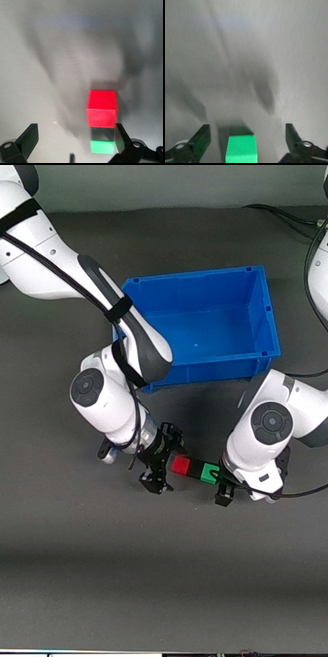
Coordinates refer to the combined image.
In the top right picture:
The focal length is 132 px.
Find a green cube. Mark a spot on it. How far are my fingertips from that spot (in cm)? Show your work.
Where the fingertips would meet: pixel (248, 132), depth ≈ 16.4 cm
Green cube: pixel (241, 149), depth ≈ 15.0 cm
Forward = object depth - fingertip depth = 15.0 - 16.4 = -1.4 cm
Right of the fingertips ≈ -0.7 cm
Down from the fingertips ≈ 1.4 cm
Straight-line distance = √(forward² + right² + down²) = √((-1.4)² + (-0.7)² + 1.4²) = 2.1 cm
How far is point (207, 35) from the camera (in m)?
0.139
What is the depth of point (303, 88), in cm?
16.7
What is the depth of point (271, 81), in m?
0.160
